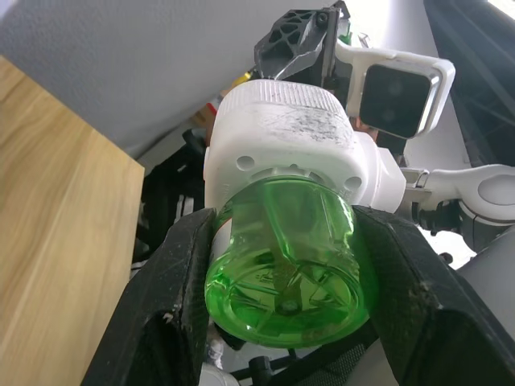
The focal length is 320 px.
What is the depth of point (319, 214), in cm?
7.8
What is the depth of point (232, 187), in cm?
10.0
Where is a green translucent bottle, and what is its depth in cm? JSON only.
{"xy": [290, 277], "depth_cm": 7.3}
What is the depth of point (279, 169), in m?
0.094
